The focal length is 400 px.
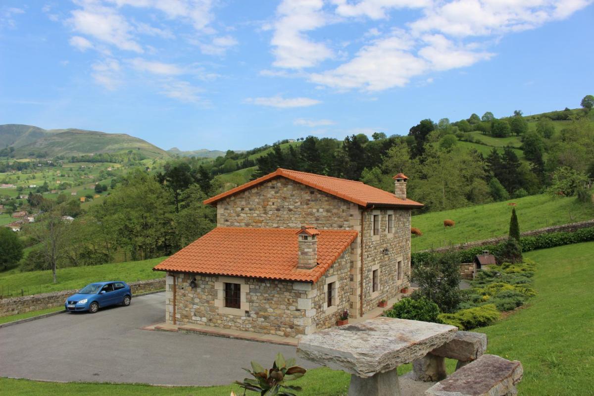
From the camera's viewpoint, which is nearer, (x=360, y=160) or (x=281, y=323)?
(x=281, y=323)

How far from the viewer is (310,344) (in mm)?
5859

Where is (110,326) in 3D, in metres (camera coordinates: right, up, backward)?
(-8.08, -5.57, -17.11)

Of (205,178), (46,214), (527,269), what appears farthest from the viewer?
(205,178)

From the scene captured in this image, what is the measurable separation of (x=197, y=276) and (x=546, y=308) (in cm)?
1346

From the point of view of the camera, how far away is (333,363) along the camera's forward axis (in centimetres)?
566

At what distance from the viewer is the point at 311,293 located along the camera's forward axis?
1447cm

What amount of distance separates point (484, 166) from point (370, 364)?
61.8 m

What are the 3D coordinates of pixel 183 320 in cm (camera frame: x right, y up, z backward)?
(-486, -524, -1694)

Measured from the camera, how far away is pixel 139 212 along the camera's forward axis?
50.2 metres

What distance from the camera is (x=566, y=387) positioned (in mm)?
6602

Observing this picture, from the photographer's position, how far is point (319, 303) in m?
15.1

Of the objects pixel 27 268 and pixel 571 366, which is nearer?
pixel 571 366

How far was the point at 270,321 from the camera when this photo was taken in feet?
49.5

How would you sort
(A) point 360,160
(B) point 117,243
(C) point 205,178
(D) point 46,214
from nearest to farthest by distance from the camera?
1. (D) point 46,214
2. (B) point 117,243
3. (C) point 205,178
4. (A) point 360,160

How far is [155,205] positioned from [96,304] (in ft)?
104

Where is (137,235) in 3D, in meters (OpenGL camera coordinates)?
(-20.48, -4.86, -50.78)

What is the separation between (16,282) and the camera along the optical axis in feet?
116

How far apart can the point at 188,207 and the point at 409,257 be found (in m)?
33.3

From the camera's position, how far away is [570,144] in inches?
2354

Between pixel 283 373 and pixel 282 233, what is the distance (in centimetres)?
1364

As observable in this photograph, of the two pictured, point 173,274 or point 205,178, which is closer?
point 173,274

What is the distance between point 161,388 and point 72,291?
614 inches
